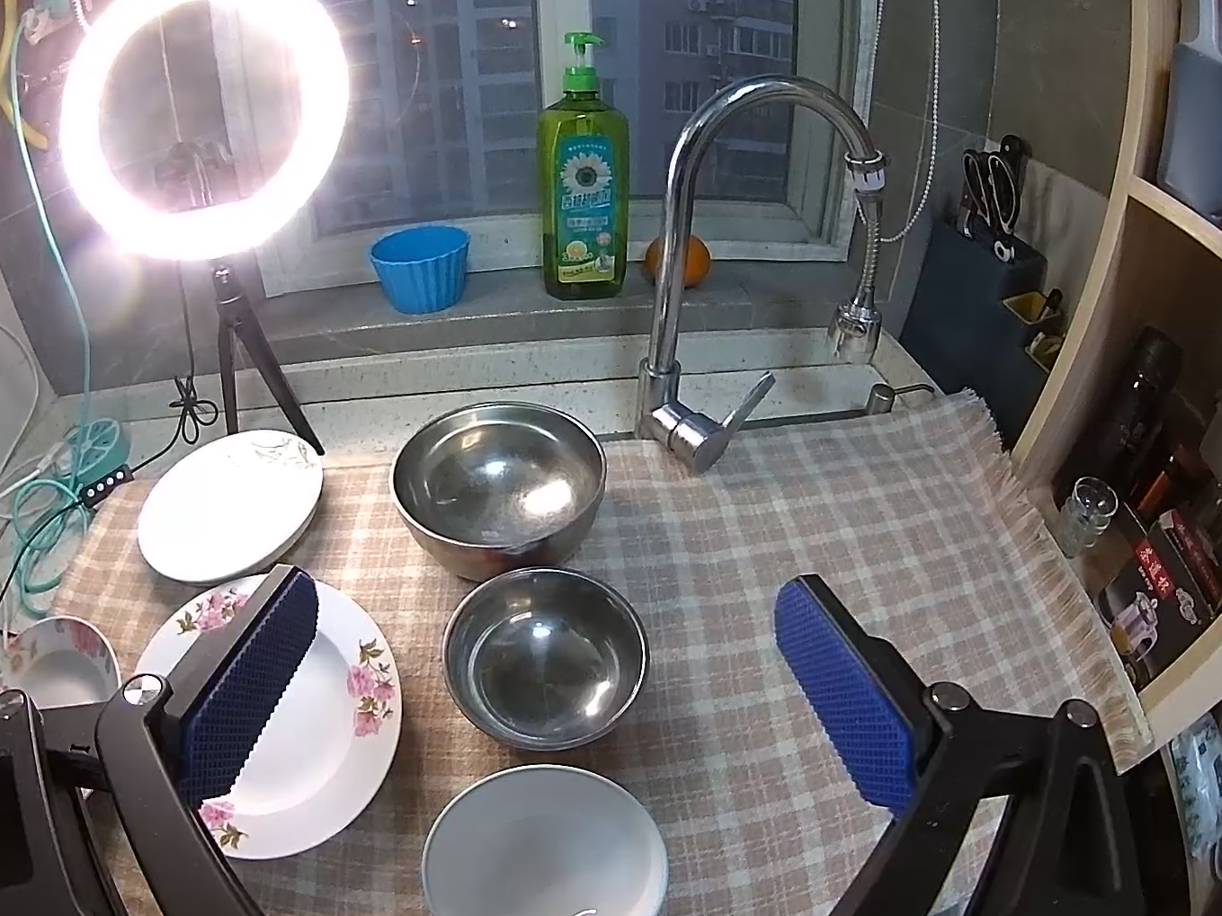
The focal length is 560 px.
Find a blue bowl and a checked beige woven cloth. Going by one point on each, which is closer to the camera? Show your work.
Blue bowl: pixel (421, 263), depth ≈ 53.9 cm
Checked beige woven cloth: pixel (910, 511), depth ≈ 40.4 cm
Comparison: 40.4 < 53.9
Closer: checked beige woven cloth
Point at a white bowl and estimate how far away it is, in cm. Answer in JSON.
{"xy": [546, 864], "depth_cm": 22.1}
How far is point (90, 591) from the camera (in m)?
0.355
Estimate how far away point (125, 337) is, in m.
0.546
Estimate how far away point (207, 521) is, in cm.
42.4
